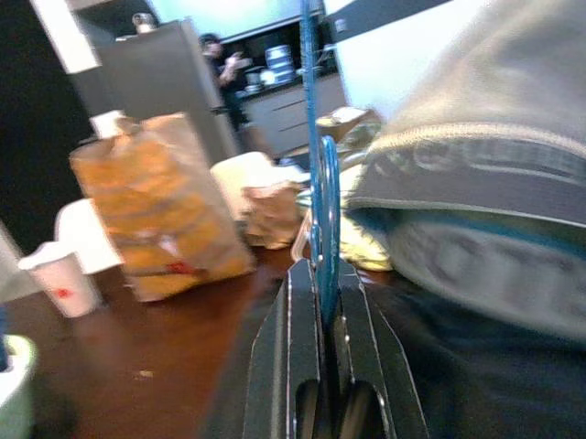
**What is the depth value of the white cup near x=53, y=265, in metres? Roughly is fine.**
0.66

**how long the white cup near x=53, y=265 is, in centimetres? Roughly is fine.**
15

